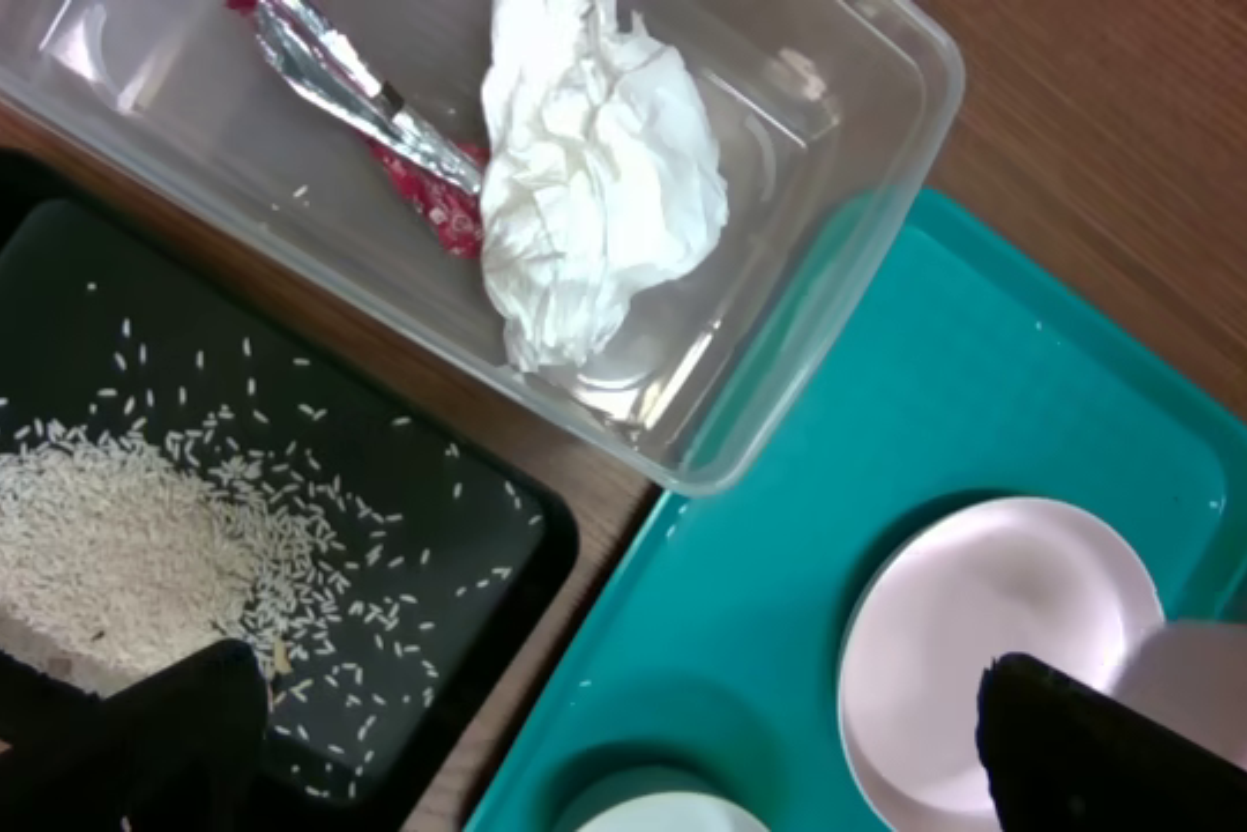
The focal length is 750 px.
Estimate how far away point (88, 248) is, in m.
0.302
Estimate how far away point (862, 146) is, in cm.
31.8
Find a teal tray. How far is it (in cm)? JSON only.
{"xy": [984, 396], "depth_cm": 38.5}
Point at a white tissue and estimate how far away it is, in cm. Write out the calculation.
Position in the image: (606, 186)
Opposite edges: (486, 186), (723, 186)
Apparent span = 723 - 486 = 237 px
Physical span ~ 9.8 cm
Distance from the camera = focal length * physical span / apparent span = 750 * 9.8 / 237 = 31.0 cm
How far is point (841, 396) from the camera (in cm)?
37.1
